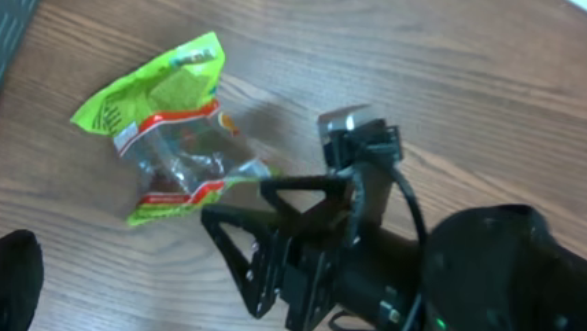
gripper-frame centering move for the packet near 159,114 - Left: 0.09m, then down: 0.10m
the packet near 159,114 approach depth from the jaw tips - 0.25m
